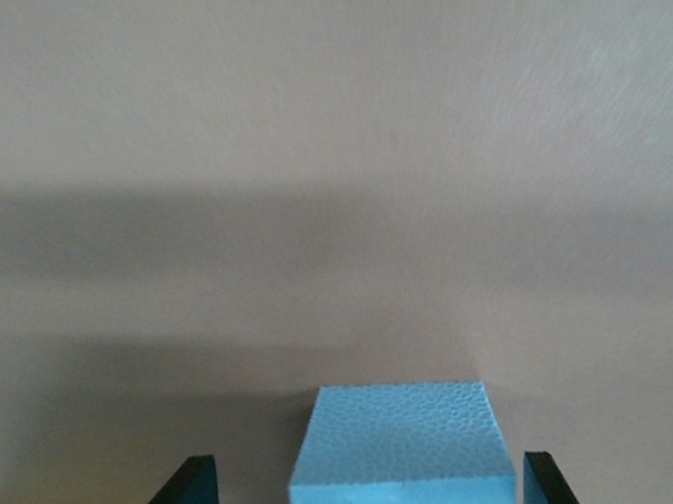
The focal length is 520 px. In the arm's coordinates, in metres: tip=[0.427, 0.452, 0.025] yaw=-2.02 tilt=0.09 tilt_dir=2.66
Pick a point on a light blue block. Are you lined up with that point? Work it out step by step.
Light blue block: at (402, 493)
Spot straight below the gripper: (371, 462)
Gap right in the picture: about 0.011 m
Gap up in the picture: about 0.012 m, after correcting for the viewing angle (in raw pixels, the point is below the landing spot)
Picture right, in the arm's axes = (cos(yaw), sin(yaw)) = (cos(-2.02), sin(-2.02)) = (-0.434, -0.901)
Picture up, in the arm's axes = (-sin(yaw), cos(yaw)) = (0.901, -0.434)
Move = gap right * picture right + gap up * picture up = 0.011 * (-0.434, -0.901) + 0.012 * (0.901, -0.434) = (0.006, -0.015) m
New position = tip + move = (0.427, 0.452) + (0.006, -0.015) = (0.433, 0.437) m
Distance to move = sqrt(0.006^2 + (-0.015)^2) = 0.016 m
Lined up (within 0.02 m)? 0.016 < 0.02, so yes
